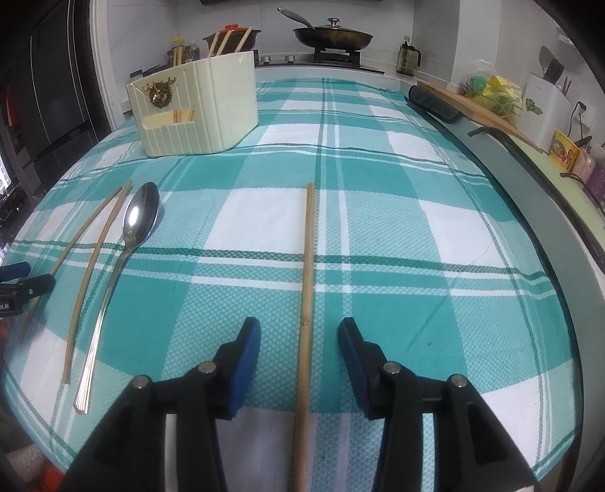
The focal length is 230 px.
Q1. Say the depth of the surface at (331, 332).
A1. Around 121 millimetres

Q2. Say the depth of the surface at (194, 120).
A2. Around 213 millimetres

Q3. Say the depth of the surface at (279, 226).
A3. Around 170 millimetres

